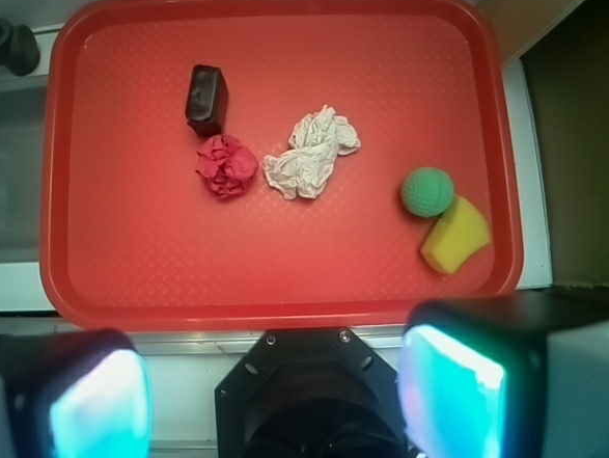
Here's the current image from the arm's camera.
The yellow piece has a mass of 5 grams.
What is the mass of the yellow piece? 5 grams
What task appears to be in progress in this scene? A gripper appears to be positioned over a tray to pick up or sort small objects.
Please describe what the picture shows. The picture shows a red tray viewed from above, holding a small black block, a crumpled red wad, a crumpled white piece of material, a green ball and a yellow foam-like piece, with gripper parts visible at the bottom edge.
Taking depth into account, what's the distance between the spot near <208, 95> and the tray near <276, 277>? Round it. About 16 cm apart.
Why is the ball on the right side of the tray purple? The ball is green, not purple.
